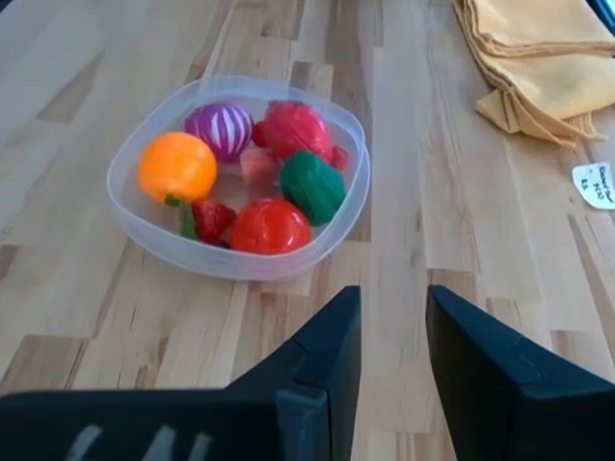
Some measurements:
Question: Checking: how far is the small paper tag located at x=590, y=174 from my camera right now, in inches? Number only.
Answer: 16.0

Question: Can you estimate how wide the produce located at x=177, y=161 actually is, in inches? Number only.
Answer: 2.0

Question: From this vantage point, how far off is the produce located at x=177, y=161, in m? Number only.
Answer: 0.286

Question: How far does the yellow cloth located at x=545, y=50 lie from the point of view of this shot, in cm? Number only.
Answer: 50.5

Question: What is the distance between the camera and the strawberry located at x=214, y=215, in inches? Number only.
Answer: 11.5

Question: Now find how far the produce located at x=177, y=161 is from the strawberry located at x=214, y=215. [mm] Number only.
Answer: 44

